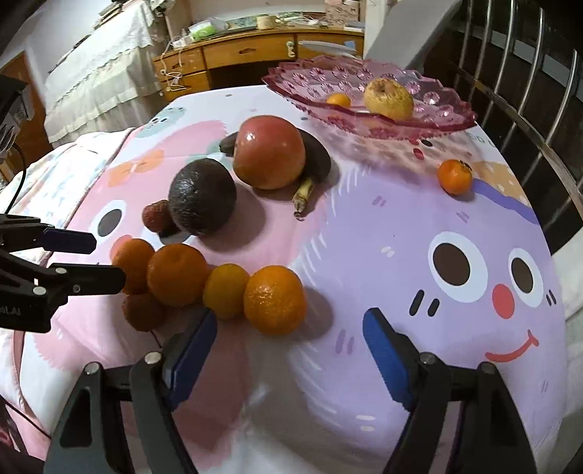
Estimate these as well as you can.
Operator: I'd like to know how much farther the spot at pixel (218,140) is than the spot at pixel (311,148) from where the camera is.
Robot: 7 cm behind.
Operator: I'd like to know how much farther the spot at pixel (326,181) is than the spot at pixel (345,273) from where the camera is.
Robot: 6 cm behind.
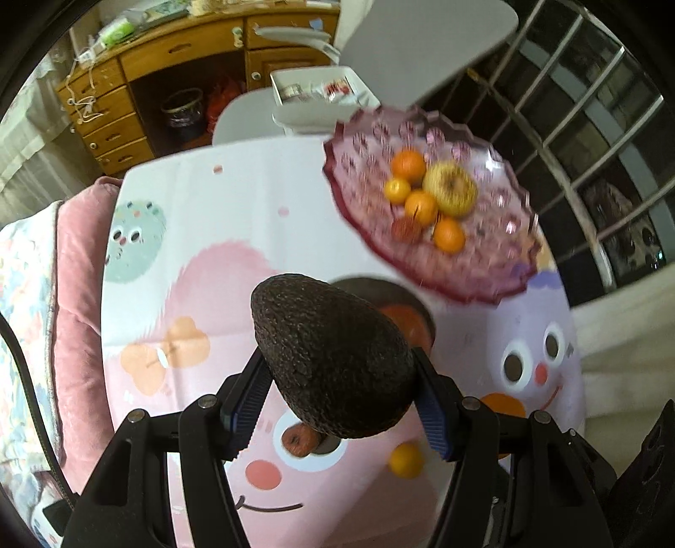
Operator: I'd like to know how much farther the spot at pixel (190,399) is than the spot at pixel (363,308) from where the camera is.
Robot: 10 cm behind.
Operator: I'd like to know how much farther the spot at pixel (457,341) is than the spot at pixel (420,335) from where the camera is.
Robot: 6 cm behind.
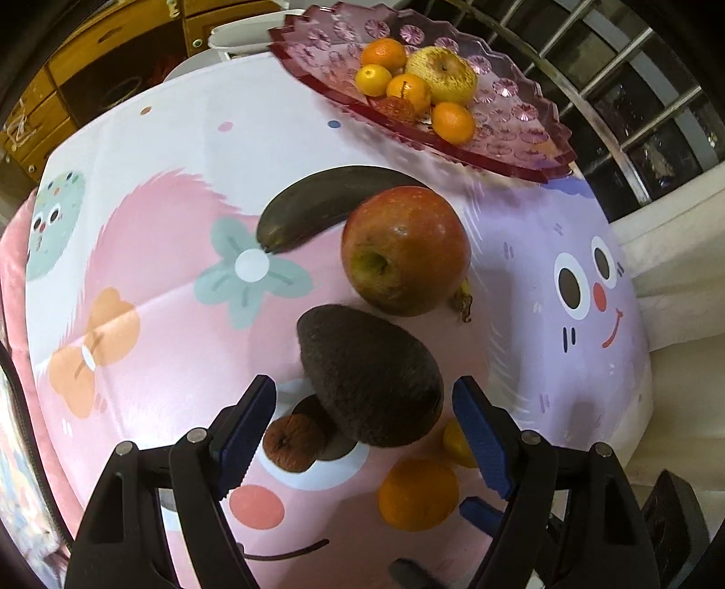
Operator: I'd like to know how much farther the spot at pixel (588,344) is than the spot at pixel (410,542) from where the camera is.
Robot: 7 cm behind.
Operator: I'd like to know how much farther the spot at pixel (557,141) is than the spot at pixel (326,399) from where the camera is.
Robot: 6 cm behind.
